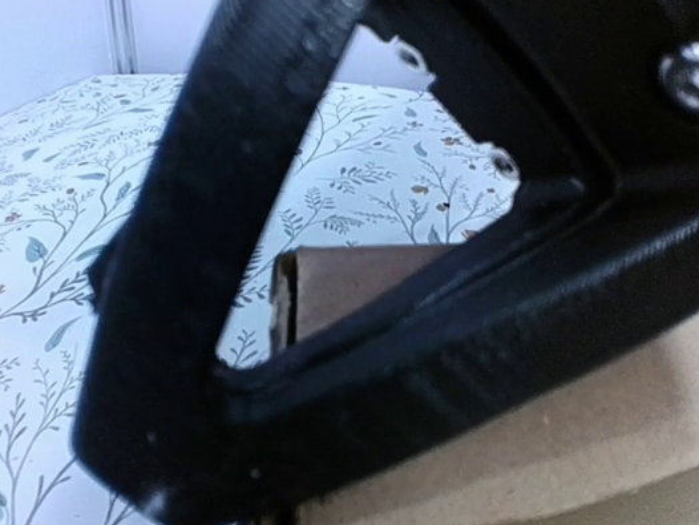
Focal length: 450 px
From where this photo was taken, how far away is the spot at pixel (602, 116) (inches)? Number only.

1.6

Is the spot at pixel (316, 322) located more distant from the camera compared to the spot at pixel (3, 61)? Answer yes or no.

No.

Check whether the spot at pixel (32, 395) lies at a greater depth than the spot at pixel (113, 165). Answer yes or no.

No.

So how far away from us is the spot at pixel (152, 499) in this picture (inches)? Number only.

1.3

